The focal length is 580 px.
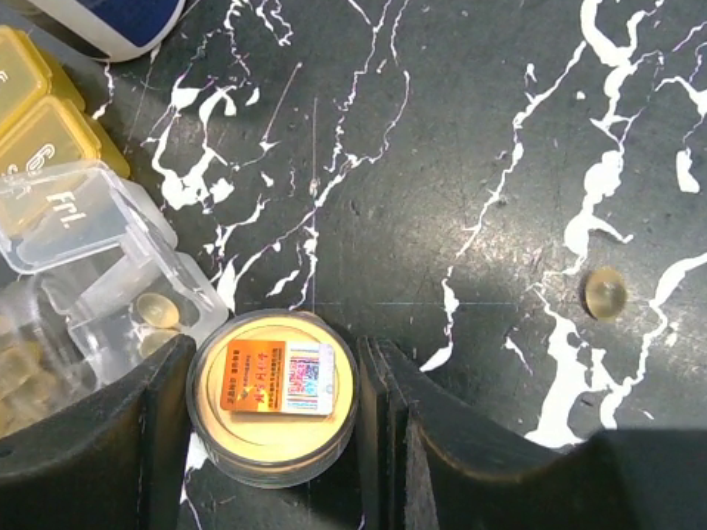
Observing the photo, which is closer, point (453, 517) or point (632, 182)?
point (453, 517)

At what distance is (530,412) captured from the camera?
0.159 m

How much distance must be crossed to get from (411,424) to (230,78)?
135mm

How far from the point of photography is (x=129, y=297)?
0.149m

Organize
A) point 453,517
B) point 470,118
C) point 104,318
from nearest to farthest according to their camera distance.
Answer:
point 453,517 < point 104,318 < point 470,118

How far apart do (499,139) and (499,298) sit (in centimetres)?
4.4

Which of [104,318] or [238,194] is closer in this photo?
[104,318]

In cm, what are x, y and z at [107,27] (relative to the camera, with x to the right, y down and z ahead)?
(-7.3, -7.0, 16.7)

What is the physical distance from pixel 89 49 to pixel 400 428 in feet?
0.513

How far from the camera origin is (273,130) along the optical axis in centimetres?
17.8

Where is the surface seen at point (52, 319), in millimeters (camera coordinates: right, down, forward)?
(-75, 14, 139)

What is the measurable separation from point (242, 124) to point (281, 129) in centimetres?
1.3

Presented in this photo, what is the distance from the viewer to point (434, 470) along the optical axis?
0.071 m

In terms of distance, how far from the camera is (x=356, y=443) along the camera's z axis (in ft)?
0.533

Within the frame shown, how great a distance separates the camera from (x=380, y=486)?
0.367ft

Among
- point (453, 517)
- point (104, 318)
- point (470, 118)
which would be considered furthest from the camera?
point (470, 118)

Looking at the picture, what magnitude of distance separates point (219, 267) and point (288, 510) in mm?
76

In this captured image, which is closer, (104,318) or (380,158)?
(104,318)

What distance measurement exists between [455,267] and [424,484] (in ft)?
0.312

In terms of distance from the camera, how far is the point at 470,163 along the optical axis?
166 mm

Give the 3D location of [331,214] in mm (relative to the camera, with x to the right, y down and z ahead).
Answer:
(-7, -15, 173)

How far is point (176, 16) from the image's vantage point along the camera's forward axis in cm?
18.4

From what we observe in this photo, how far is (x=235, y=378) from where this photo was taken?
5.01 inches
